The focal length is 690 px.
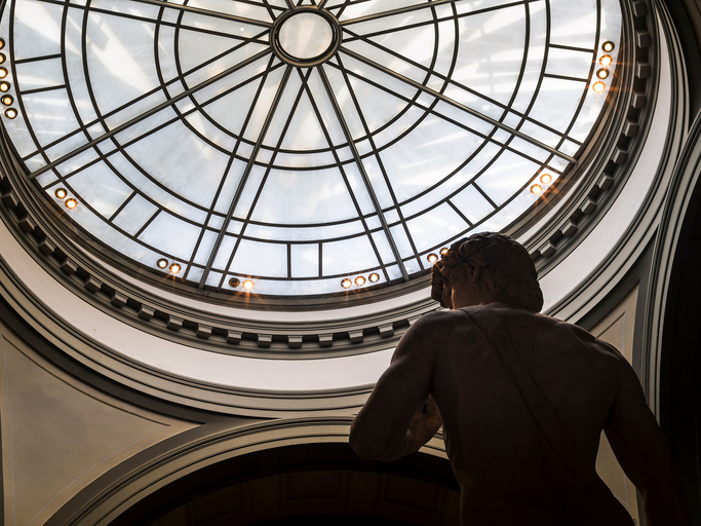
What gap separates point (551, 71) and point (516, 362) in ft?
32.8

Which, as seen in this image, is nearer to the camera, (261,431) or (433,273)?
(433,273)

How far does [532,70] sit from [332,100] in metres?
3.75

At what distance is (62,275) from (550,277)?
8483 millimetres

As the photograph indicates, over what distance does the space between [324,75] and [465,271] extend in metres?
9.57

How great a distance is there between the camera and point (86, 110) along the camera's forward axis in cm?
1251

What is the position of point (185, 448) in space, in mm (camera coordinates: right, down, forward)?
(-2699, 3025, 11140)

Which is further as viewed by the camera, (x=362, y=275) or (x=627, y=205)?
(x=362, y=275)

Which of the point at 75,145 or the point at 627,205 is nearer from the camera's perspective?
the point at 627,205

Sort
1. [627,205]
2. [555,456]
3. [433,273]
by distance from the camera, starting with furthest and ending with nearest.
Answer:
[627,205] > [433,273] > [555,456]

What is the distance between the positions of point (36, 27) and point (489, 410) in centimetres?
1086

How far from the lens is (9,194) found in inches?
434

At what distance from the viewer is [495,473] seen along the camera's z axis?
11.0ft

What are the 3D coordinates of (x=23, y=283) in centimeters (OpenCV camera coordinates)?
(-504, 31, 1043)

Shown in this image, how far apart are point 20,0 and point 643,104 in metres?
10.0

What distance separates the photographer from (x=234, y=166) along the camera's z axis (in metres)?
13.8

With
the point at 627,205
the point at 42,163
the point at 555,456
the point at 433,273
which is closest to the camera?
the point at 555,456

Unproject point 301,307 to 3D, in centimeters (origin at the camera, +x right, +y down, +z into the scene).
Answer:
(-102, 92, 1419)

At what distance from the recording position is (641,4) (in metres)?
9.72

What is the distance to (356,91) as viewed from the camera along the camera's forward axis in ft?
43.3

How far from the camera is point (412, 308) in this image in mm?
13284

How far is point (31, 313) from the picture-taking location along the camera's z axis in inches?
411

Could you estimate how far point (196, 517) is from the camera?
12551 millimetres
